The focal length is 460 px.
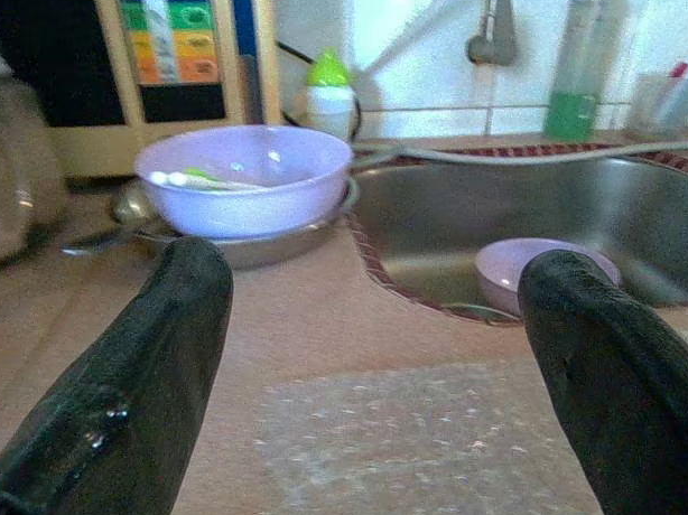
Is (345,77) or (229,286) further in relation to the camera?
(345,77)

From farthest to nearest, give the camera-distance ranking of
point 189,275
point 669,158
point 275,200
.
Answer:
point 669,158 → point 275,200 → point 189,275

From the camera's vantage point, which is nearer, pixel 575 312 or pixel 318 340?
pixel 575 312

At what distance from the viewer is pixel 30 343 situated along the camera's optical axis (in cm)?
23.9

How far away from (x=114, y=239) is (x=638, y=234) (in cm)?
59.7

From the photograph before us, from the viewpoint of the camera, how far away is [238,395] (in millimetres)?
203

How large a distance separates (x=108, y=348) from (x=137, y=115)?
38.4 cm

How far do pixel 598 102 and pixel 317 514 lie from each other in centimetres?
61.9

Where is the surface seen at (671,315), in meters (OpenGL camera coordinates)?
(0.188, -0.033, -0.257)

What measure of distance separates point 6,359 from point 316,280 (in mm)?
170

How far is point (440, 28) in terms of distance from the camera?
0.56 m

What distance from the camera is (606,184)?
576 mm

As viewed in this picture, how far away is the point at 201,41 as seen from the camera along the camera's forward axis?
1.234 ft

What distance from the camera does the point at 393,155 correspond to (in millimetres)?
537

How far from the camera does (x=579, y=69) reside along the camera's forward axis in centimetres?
56.1

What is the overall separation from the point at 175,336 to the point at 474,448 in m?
0.15

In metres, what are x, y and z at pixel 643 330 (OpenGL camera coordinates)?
(0.045, -0.011, -0.068)

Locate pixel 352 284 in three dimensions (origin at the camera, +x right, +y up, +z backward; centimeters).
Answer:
(0.5, -1.8, -28.7)

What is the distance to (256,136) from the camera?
372mm

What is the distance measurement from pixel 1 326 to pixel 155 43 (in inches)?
9.73

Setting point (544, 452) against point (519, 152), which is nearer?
point (544, 452)

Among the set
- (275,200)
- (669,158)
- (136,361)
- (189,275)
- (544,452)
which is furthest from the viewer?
(669,158)

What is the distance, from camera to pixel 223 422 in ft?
0.62
